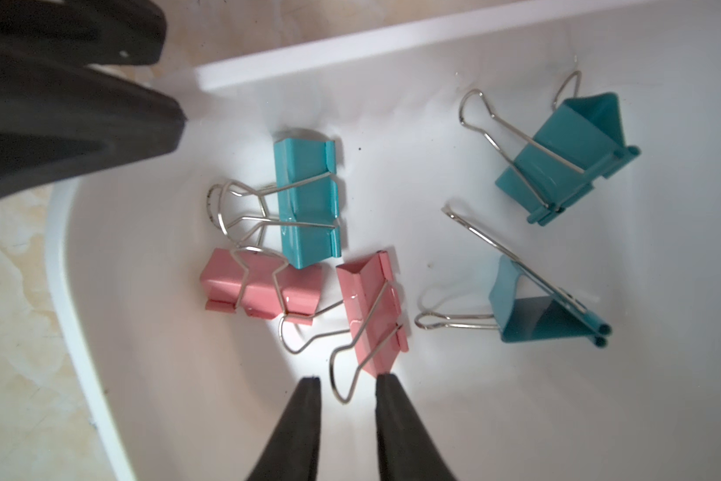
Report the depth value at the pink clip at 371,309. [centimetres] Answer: The photo places the pink clip at 371,309 at a depth of 14cm.
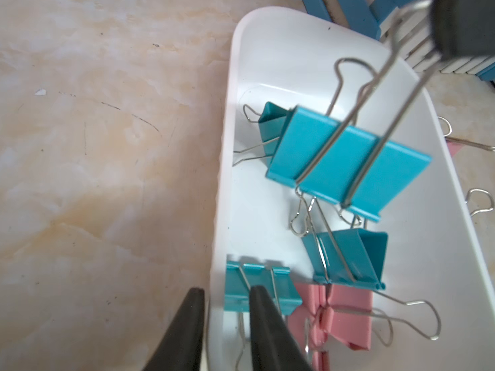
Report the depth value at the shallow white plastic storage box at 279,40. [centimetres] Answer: The photo places the shallow white plastic storage box at 279,40 at a depth of 18cm.
